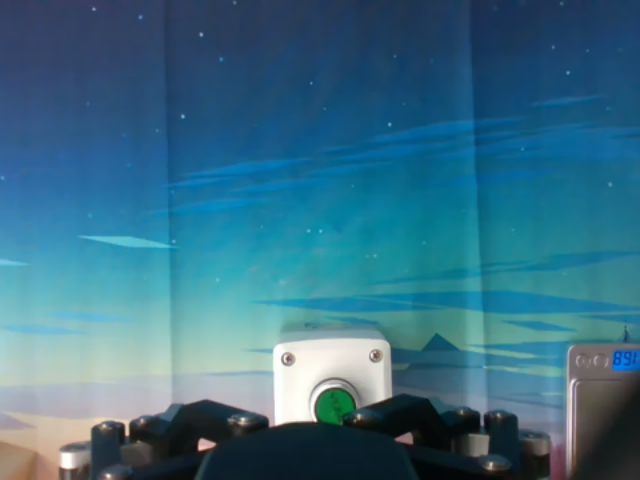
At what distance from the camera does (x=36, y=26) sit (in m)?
0.410

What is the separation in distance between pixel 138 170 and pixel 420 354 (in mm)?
231

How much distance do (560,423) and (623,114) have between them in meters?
0.218

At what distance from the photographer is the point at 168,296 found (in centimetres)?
41.2

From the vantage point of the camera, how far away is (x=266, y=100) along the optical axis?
0.414 meters

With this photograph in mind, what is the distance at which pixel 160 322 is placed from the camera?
1.350ft

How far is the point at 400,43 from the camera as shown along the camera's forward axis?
416 mm

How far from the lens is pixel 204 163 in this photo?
1.353 feet

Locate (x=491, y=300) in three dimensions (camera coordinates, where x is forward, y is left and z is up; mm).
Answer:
(417, -118, -42)

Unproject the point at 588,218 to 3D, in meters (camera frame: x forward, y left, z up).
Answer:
(0.419, -0.185, 0.015)

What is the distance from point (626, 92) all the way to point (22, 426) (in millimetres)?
472

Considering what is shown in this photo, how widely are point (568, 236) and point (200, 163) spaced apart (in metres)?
0.259

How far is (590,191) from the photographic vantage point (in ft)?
1.374

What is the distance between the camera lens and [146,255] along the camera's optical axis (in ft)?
1.350

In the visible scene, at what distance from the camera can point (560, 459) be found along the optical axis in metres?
0.415

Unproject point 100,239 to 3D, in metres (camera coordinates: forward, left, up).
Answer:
(0.411, 0.150, 0.000)

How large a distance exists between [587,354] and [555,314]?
0.106ft

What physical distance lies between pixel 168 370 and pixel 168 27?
0.768ft
